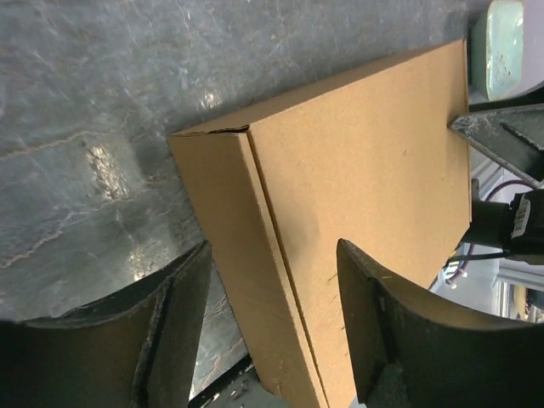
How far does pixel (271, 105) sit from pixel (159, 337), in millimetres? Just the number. 125
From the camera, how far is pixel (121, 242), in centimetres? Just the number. 15.8
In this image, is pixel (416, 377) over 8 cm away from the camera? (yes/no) No
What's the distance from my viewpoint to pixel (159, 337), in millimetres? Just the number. 83
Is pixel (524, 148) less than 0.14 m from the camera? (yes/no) No
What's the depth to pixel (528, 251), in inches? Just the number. 15.2
